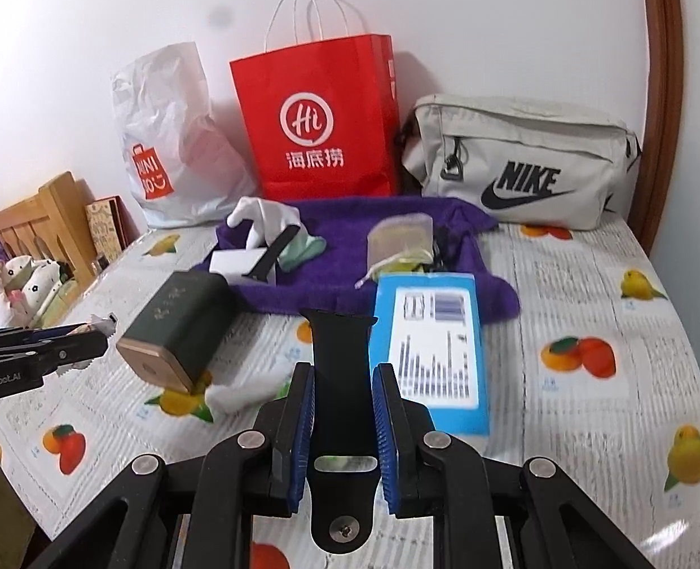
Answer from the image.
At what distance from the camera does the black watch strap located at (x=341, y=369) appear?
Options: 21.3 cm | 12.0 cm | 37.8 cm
12.0 cm

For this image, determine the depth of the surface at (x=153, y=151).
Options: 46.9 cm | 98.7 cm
46.9 cm

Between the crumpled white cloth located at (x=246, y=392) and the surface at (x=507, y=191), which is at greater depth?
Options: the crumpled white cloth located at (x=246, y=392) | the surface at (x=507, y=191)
the surface at (x=507, y=191)

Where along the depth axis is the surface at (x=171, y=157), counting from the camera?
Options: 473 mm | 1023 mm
473 mm

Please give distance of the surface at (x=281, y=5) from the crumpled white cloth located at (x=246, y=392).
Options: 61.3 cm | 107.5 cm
61.3 cm

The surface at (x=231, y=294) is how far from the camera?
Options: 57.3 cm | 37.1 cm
37.1 cm

